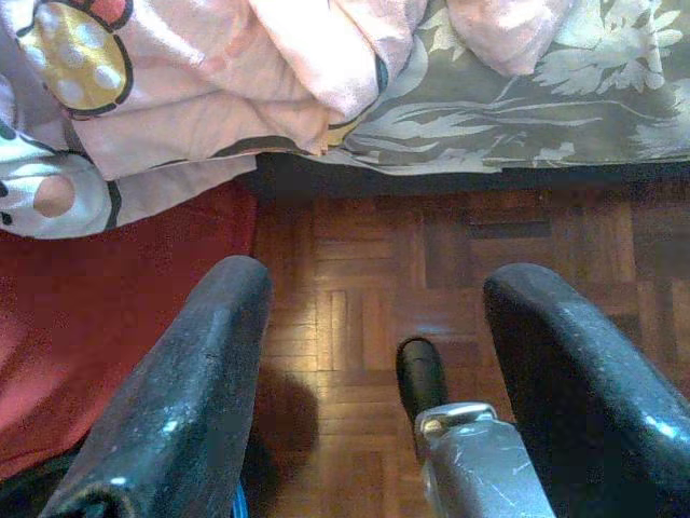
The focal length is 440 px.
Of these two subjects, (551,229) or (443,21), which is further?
(551,229)

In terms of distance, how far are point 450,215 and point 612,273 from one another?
0.270 meters

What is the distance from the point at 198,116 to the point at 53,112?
9.7cm

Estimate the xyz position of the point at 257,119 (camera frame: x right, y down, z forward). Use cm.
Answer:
(-6.3, -10.5, 32.5)

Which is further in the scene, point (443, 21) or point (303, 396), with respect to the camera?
point (303, 396)

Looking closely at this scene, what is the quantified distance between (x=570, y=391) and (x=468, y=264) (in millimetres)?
640

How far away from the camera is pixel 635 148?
429 mm

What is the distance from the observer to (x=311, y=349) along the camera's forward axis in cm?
70.7

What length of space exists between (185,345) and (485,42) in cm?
29.3

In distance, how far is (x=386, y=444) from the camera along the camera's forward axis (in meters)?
0.677

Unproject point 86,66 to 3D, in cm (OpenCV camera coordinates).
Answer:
(-16.5, -12.5, 28.0)

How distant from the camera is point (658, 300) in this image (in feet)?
2.172

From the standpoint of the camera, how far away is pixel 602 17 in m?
0.296

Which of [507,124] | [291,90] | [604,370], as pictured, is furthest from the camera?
[507,124]

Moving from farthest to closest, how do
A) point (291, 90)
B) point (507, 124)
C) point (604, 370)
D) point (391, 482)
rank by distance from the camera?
point (391, 482) > point (507, 124) > point (291, 90) > point (604, 370)

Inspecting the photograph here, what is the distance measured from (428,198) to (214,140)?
437mm

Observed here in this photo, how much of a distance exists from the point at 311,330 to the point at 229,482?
0.645 m

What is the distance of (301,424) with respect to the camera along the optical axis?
2.290 feet

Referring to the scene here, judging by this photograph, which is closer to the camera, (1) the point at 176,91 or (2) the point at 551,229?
(1) the point at 176,91

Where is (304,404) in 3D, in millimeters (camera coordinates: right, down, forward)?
(-60, 233, 700)

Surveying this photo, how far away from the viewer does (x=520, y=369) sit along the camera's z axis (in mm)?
86

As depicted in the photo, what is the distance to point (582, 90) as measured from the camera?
34.5 cm

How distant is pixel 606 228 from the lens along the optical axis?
67.5 centimetres
